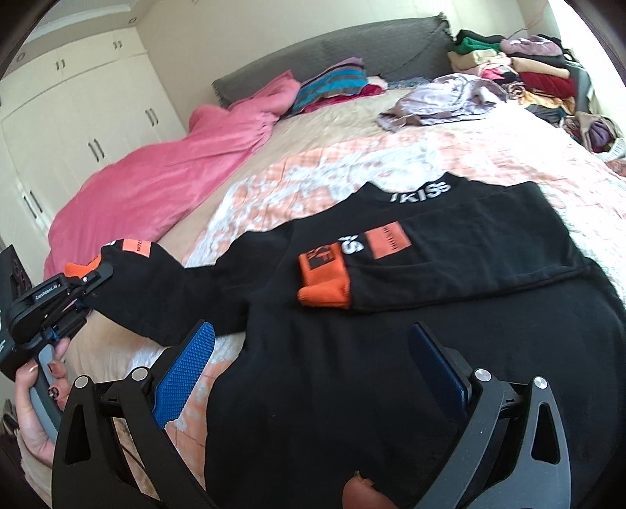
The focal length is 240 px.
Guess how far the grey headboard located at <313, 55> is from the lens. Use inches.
56.5 in
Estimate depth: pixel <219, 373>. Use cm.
21.5 cm
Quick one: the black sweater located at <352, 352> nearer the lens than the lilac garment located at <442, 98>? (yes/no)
Yes
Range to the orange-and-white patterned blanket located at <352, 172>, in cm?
44.6 cm
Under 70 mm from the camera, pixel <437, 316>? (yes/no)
No
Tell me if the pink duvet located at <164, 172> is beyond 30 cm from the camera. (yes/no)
Yes
